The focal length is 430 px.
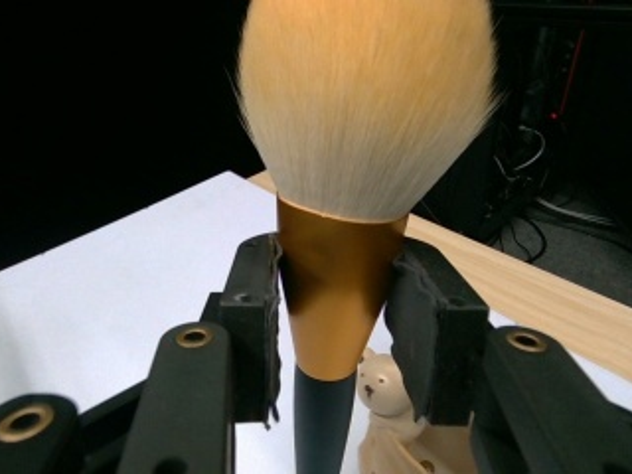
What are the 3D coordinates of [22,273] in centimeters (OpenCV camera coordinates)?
(-31.0, 3.9, 43.4)

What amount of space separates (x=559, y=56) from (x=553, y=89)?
105 mm

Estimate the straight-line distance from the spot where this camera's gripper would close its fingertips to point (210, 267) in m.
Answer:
0.324

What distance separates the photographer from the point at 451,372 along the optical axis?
2.96 inches

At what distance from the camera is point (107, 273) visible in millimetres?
422

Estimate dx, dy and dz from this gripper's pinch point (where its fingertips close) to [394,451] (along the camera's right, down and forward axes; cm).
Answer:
(3.1, 8.5, 7.3)

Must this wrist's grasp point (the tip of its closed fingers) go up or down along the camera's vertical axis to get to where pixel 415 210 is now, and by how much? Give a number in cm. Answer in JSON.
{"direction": "up", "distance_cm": 9.9}

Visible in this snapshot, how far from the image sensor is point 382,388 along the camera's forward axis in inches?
7.15

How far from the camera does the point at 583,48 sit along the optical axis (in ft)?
4.608

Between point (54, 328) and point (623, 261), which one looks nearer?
point (54, 328)

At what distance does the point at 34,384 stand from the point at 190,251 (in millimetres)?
179

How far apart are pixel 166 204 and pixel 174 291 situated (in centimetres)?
17.0

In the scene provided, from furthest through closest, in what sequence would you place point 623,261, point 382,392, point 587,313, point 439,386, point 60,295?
point 623,261, point 60,295, point 587,313, point 382,392, point 439,386

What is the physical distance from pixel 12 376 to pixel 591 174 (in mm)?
1653

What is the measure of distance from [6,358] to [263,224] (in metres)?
0.265

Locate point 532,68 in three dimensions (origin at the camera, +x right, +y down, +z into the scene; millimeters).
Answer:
(715, -561, 1460)

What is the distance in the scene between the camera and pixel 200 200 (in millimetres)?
527

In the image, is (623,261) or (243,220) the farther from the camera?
(623,261)

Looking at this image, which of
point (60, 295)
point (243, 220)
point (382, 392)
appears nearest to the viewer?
point (382, 392)

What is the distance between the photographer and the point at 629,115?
49.30 inches

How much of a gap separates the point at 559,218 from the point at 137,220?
1515 millimetres

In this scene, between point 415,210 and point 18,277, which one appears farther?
point 415,210

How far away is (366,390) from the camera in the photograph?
0.605ft

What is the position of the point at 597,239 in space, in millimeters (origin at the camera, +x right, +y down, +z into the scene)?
(934, 10, 1476)

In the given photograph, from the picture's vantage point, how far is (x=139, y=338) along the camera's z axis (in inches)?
13.66

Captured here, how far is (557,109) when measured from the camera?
1524 mm

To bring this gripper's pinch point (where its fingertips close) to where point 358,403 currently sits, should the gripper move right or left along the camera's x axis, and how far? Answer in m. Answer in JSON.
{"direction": "right", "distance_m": 0.025}
